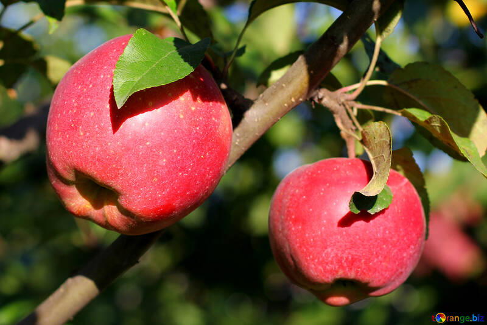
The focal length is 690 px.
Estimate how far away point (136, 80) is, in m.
0.280
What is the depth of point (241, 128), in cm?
34.5
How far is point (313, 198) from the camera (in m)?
0.346
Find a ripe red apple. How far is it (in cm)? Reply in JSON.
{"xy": [136, 144], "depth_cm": 29.1}
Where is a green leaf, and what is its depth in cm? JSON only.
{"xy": [153, 63], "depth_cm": 28.9}
